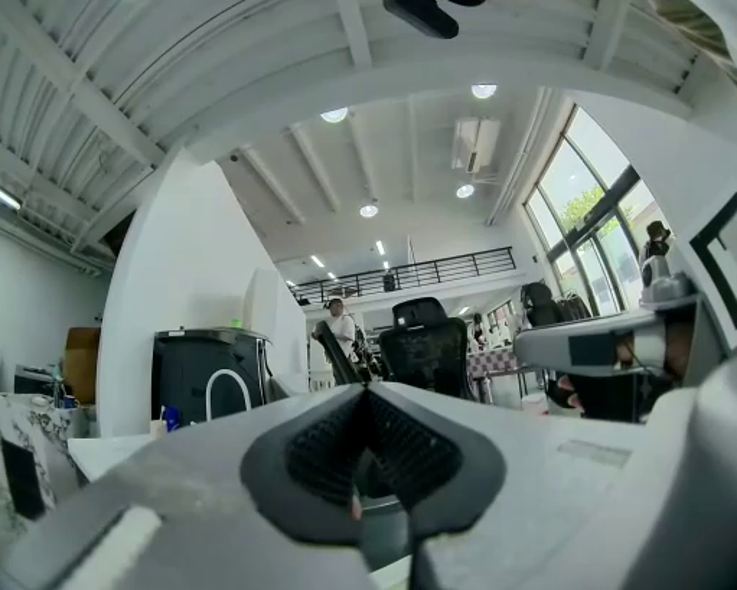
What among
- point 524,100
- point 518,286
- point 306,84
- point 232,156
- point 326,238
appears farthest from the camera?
point 326,238

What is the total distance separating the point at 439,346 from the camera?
1.167 m

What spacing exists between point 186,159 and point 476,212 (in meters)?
7.437

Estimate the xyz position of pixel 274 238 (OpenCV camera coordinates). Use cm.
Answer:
(-332.3, -196.4, 712.5)

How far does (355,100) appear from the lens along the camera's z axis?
1057 millimetres

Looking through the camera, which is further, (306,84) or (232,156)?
(232,156)

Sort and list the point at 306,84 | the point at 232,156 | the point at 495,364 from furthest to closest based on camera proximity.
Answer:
the point at 232,156, the point at 495,364, the point at 306,84

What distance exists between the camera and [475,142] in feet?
13.016

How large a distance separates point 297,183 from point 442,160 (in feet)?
13.615

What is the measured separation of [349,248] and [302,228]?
1.884 m

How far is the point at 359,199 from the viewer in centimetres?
664.4

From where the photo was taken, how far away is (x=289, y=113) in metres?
1.071

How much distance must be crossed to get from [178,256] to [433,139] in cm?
568.3

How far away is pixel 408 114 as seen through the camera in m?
3.821

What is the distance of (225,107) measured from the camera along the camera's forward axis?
3.472ft

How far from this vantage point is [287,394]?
3.880 ft

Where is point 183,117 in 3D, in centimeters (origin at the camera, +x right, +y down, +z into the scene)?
(-144.1, -135.8, 103.6)

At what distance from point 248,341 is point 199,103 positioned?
177.1cm

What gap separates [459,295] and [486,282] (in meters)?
0.913

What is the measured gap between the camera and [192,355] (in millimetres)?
924

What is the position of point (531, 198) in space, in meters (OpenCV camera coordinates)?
(4.558, -2.569, 4.903)

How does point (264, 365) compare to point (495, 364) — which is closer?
point (264, 365)

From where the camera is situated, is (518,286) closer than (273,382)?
No
